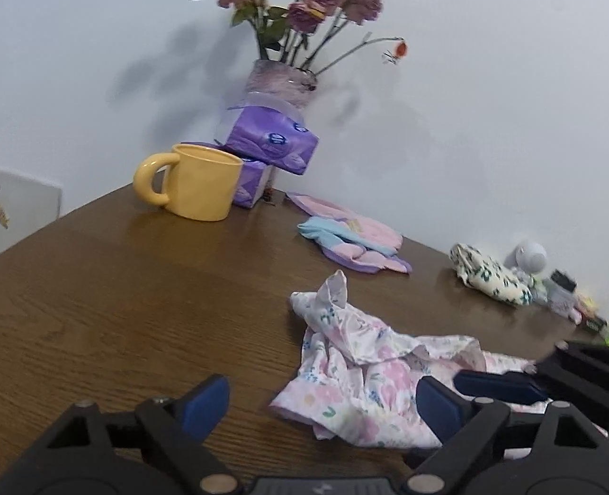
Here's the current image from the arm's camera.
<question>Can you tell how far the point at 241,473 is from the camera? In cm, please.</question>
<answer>13.9</answer>
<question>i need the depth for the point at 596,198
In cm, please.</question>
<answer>71.9</answer>
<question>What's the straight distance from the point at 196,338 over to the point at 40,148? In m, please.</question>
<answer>0.860</answer>
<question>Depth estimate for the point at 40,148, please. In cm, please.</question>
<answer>71.0</answer>
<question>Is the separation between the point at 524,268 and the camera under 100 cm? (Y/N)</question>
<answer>Y</answer>
